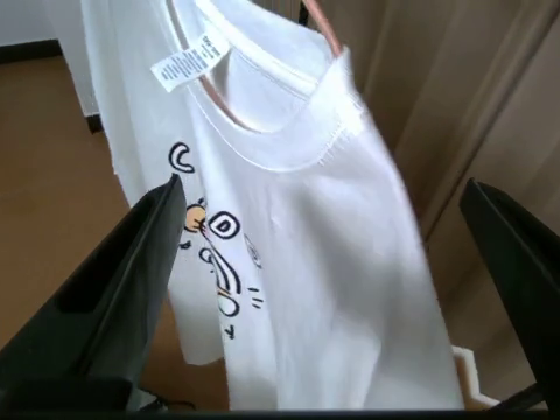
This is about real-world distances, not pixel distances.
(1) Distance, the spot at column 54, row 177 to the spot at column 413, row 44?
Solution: 141.0 cm
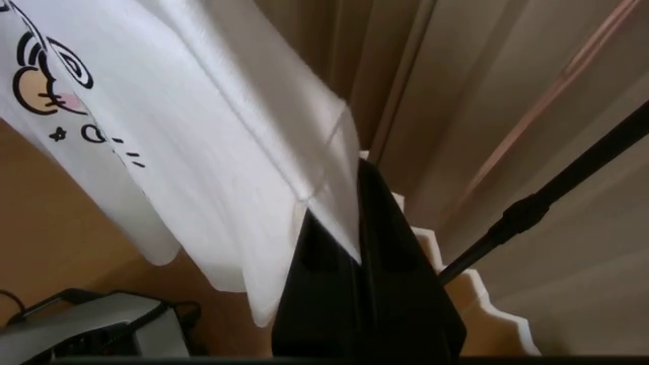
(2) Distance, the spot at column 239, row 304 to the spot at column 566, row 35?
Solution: 106.0 cm
